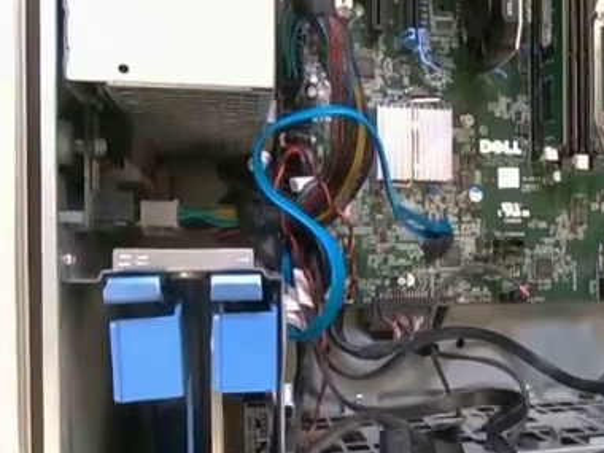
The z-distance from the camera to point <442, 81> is 14 inches.
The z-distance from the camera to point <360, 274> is 14 inches.
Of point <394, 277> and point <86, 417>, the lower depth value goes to point <86, 417>.
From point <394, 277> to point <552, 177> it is 4 inches.
